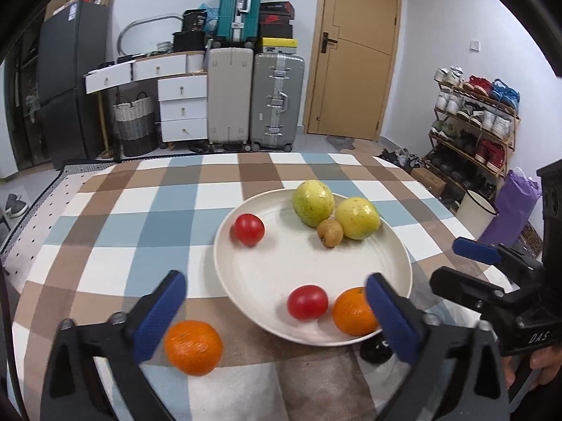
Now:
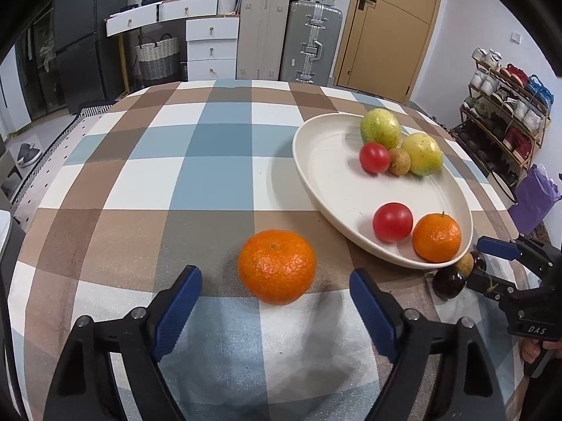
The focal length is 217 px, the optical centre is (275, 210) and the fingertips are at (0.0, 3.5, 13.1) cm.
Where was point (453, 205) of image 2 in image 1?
[395, 262]
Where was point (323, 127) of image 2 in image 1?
[256, 208]
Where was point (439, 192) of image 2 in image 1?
[380, 252]
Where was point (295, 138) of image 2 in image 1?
[219, 229]
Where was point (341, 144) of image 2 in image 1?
[274, 221]
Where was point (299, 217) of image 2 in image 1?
[222, 303]
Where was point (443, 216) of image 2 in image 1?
[362, 290]
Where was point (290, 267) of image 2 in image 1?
[195, 351]
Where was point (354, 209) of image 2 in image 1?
[275, 292]
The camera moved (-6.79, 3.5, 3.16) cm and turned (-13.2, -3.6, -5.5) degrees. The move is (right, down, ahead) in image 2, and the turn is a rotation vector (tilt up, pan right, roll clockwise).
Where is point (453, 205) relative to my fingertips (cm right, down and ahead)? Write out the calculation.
Match in image 1: (395, 262)
Lens distortion: too large to triangulate
Depth by eye: about 21.2 cm
Right of the camera: about 23.3 cm
Down from the camera: about -0.7 cm
Offset = (right, down, depth) - fingertips = (23.3, -0.7, 21.2) - (0.0, 3.5, 13.1) = (23.3, -4.2, 8.1) cm
Would the fingertips close on that exact spot? no
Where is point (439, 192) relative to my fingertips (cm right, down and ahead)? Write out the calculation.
Match in image 1: (380, 252)
Lens distortion: too large to triangulate
Depth by eye: about 23.5 cm
Right of the camera: about 22.6 cm
Down from the camera: about -2.4 cm
Offset = (right, down, depth) - fingertips = (22.6, -2.4, 23.5) - (0.0, 3.5, 13.1) = (22.6, -5.9, 10.4) cm
Would the fingertips close on that exact spot? no
